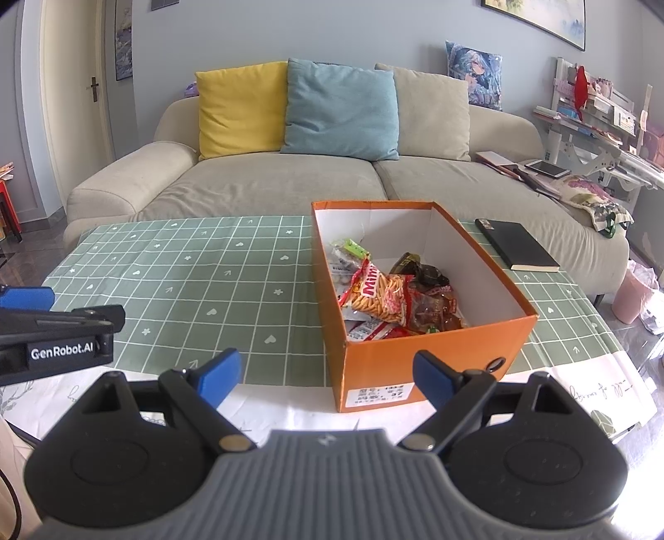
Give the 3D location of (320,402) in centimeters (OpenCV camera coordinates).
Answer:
(-0.9, 13.7, 33.0)

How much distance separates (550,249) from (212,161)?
1235 millimetres

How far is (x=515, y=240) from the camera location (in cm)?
63.0

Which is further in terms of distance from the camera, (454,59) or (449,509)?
(454,59)

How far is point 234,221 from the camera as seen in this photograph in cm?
68.7

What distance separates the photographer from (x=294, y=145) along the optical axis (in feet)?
3.630

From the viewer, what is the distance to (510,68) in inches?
47.44

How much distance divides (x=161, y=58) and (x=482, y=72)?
65.36 inches

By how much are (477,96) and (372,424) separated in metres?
1.600

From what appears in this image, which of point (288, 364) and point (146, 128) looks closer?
point (288, 364)

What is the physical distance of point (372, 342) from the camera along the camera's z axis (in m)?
0.251

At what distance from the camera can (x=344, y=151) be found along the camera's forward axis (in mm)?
1086

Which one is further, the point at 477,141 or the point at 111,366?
the point at 477,141

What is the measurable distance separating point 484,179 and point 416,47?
2.773ft

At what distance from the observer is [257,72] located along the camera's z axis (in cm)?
103.2

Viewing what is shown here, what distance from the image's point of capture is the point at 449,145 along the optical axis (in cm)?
115.6

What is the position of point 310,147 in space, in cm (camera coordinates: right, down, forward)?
(-6.8, -49.8, 109.3)

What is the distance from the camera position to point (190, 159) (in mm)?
1174

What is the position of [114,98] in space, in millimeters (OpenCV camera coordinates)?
(-1993, -1696, 2008)

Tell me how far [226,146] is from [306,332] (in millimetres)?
1023

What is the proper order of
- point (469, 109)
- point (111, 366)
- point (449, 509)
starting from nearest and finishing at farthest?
point (449, 509) → point (111, 366) → point (469, 109)

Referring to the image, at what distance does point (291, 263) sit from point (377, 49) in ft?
4.366

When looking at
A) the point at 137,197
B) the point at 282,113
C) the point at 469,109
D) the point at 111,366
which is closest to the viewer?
the point at 111,366
